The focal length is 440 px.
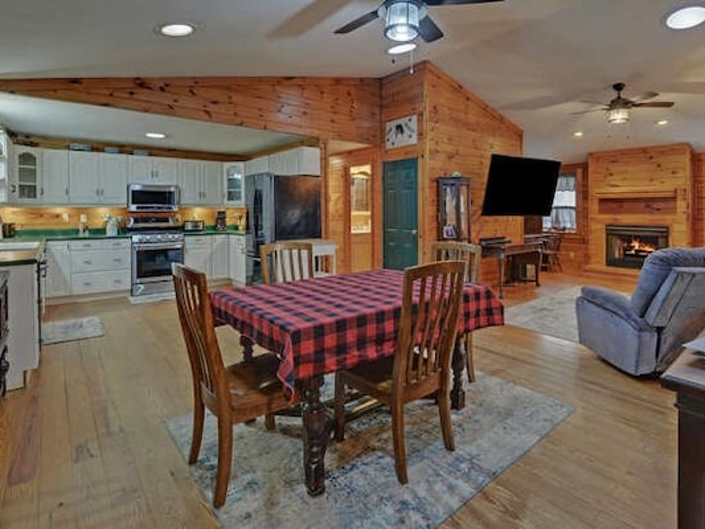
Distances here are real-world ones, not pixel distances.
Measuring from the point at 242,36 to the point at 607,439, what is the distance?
3687mm

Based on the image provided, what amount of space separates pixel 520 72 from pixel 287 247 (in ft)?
13.2

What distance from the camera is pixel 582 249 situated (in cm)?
912

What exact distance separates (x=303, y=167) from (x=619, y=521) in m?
4.90

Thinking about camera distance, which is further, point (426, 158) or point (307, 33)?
point (426, 158)

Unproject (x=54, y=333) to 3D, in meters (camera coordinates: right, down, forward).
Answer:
(-2.97, 0.69, 4.48)

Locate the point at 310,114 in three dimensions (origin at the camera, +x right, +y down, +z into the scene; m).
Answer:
(-0.51, -1.84, 5.39)

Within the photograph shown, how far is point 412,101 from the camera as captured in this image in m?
5.62

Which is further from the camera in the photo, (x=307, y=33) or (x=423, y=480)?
(x=307, y=33)

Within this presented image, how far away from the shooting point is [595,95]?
225 inches

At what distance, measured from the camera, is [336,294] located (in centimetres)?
238

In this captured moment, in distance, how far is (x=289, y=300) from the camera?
87.8 inches

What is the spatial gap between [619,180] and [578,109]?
8.77 ft

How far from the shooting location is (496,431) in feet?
7.92

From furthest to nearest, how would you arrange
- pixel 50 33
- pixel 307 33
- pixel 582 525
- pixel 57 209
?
1. pixel 57 209
2. pixel 307 33
3. pixel 50 33
4. pixel 582 525

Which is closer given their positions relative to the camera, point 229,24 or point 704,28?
point 229,24

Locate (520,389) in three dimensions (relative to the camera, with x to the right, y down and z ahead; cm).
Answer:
(115, 86, 297)

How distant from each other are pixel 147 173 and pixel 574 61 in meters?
5.97

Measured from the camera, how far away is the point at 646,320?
306 centimetres

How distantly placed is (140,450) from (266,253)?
1395mm

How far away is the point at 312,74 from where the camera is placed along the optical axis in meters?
5.13

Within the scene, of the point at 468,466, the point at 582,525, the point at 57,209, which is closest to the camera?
the point at 582,525

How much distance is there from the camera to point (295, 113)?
5.26 m
